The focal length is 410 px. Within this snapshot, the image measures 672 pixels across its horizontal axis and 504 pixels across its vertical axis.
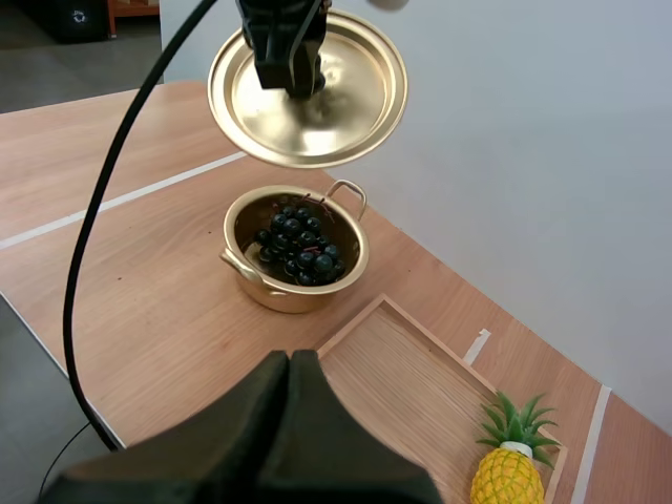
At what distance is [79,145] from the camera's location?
0.55m

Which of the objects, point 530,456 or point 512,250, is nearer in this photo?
point 530,456

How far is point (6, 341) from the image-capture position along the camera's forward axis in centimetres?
103.7

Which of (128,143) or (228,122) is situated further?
(128,143)

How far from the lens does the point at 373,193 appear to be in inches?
24.82

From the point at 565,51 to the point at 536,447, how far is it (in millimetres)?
387

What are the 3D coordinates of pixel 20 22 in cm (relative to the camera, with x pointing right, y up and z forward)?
(-150.3, 110.4, 191.3)

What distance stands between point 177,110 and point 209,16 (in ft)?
0.55

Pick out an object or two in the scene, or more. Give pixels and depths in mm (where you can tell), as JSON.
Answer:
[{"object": "tray", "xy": [399, 368], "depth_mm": 454}, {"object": "lid", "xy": [341, 105], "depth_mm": 361}, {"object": "green crown", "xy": [513, 426], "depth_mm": 385}, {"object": "table", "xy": [126, 264], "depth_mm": 449}, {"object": "pot", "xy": [284, 293], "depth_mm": 415}, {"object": "grapes", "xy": [299, 247]}]

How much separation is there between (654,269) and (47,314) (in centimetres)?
62.7

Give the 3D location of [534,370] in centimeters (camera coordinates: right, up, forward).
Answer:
(25.2, -14.7, 51.9)

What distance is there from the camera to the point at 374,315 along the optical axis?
49.3 centimetres

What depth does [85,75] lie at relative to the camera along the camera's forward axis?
1804 mm

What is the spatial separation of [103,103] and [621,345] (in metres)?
0.80

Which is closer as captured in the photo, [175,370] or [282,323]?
[175,370]

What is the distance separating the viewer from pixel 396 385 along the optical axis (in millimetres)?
437

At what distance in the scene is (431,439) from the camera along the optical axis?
408 mm

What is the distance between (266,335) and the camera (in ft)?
1.45
